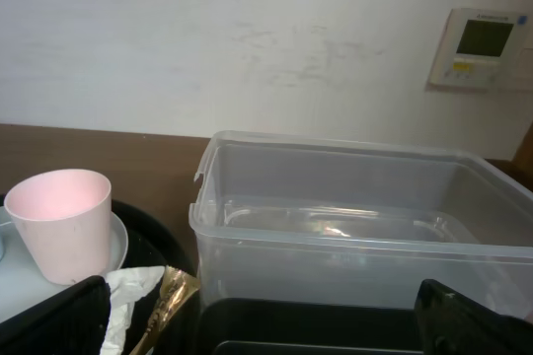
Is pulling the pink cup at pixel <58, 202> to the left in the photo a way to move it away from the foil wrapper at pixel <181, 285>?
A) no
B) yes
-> B) yes
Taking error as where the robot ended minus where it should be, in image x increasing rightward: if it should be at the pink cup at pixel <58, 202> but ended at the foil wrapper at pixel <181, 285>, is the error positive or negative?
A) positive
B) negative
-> A) positive
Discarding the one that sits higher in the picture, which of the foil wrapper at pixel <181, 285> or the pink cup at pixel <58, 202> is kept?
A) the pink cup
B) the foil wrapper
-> B) the foil wrapper
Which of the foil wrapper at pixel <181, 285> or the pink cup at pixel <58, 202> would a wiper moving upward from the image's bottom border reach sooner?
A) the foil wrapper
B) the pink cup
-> A) the foil wrapper
